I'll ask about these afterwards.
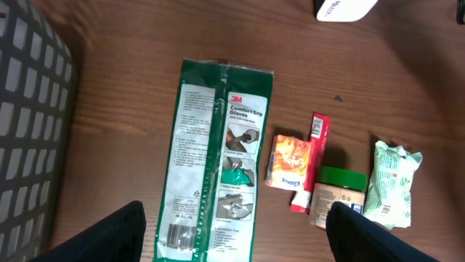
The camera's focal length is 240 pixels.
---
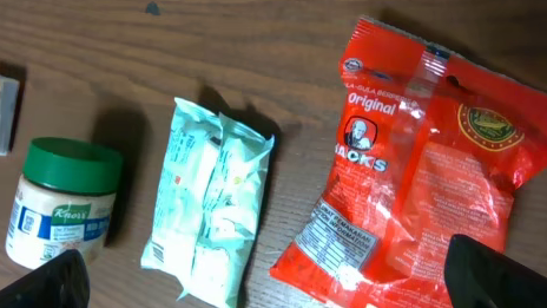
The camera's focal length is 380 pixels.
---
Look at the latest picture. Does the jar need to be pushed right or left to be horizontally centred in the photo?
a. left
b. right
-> b
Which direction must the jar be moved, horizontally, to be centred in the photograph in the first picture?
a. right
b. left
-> b
